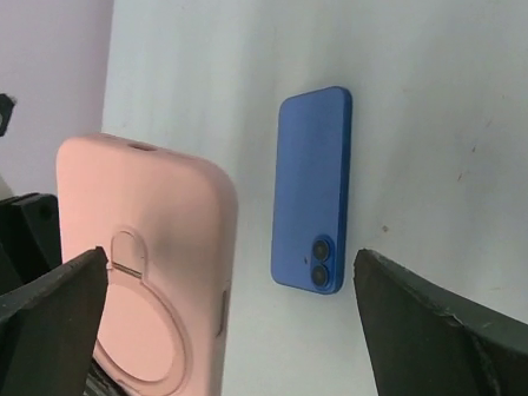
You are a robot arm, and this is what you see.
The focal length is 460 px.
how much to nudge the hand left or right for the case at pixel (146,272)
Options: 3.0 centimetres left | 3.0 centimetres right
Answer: 3.0 centimetres left
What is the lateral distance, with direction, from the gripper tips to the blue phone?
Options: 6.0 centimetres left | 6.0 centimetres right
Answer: 6.0 centimetres right
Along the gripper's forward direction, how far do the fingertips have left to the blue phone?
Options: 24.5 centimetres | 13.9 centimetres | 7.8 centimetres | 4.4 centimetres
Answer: 13.9 centimetres
